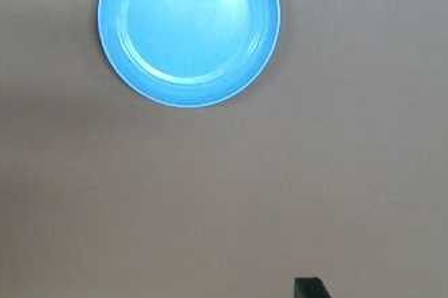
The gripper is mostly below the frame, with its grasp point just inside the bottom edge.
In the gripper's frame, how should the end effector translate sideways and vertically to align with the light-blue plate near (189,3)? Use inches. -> 1.2 in to the right / 4.6 in up
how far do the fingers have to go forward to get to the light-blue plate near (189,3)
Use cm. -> 42.5 cm
